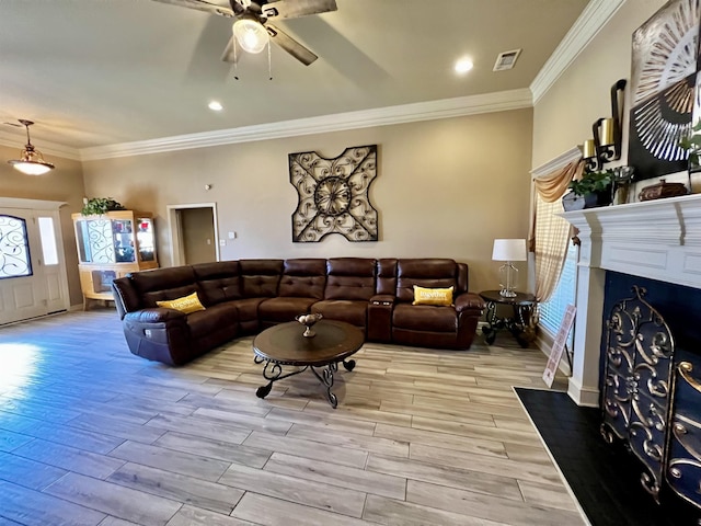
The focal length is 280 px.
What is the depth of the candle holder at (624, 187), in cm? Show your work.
Endpoints: (623, 165), (623, 203)
Real span ≈ 26.1 cm
Apparent span = 203 - 165 = 38 px
Distance from the camera = focal length · real span / apparent span = 280 · 26.1 / 38 = 192.3 cm
